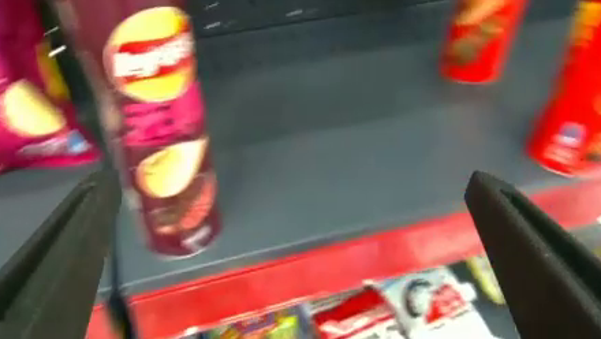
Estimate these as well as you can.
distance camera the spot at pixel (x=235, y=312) It's roughly 31.9 centimetres from the lens.
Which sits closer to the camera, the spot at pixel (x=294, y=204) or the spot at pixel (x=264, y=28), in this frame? I'd say the spot at pixel (x=294, y=204).
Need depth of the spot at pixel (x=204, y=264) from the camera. I'd say 31.6 centimetres.
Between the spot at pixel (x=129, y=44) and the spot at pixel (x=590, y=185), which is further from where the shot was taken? The spot at pixel (x=590, y=185), it's more distant.
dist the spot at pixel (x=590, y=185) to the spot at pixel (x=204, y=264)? Best guess: 32.8 centimetres.
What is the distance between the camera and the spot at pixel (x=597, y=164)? Looks like 39.5 centimetres.
